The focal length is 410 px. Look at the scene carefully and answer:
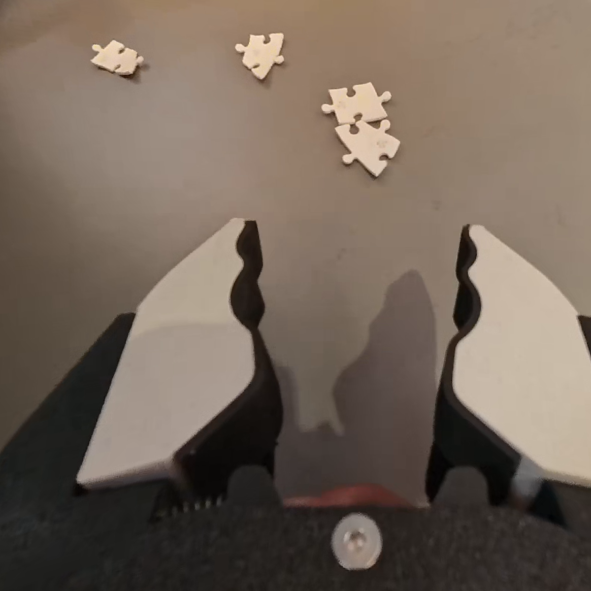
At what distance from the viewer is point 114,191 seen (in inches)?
10.13

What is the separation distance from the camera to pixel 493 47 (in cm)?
21.1

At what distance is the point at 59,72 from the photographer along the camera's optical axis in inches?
12.20

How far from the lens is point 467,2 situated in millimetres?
226

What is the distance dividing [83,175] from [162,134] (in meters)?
0.053

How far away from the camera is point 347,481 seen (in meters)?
0.170

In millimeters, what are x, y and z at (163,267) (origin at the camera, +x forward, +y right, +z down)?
(229, -66, -17)

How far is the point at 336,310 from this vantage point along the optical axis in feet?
0.632

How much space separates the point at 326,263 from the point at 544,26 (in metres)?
0.190

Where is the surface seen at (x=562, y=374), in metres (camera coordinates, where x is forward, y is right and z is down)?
(0.070, 0.050, 0.015)

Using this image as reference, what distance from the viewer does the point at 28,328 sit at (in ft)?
0.793

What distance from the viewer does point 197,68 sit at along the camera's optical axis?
0.273 meters

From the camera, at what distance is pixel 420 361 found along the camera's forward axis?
0.570 ft

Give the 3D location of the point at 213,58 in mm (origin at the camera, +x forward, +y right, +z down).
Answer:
(272, -52, -160)

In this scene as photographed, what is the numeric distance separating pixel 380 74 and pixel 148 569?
0.249 m
